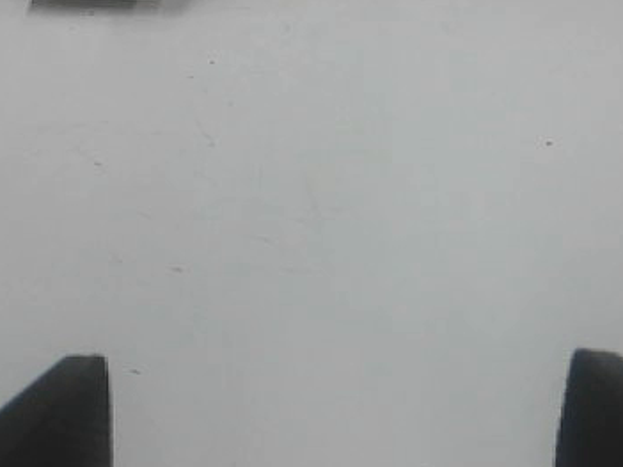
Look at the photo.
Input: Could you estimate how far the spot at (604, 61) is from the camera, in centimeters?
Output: ~50.5 cm
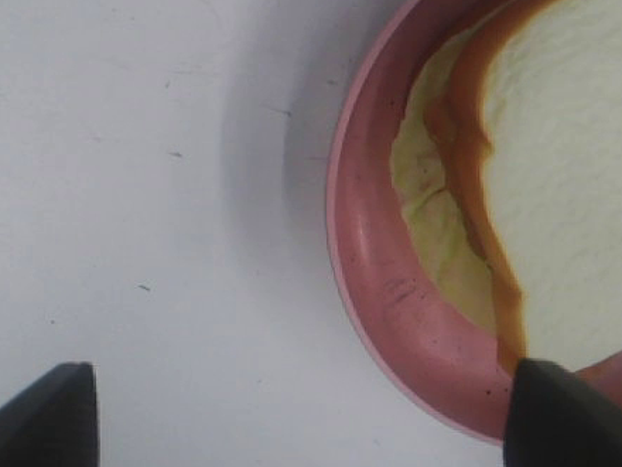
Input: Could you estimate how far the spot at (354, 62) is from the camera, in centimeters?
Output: ~27.0 cm
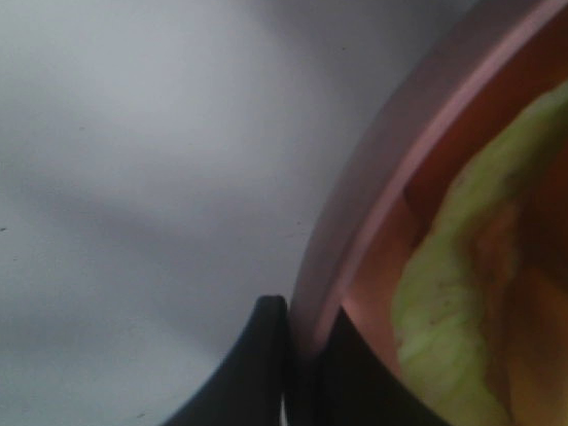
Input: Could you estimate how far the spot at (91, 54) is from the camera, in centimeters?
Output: ~18.2 cm
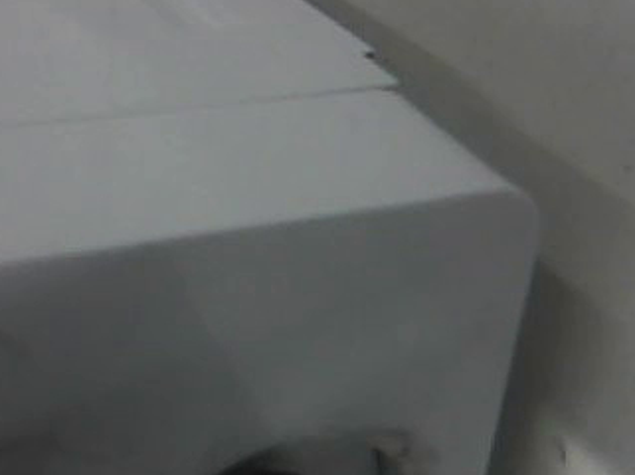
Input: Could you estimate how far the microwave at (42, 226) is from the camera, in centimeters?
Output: ~9.2 cm
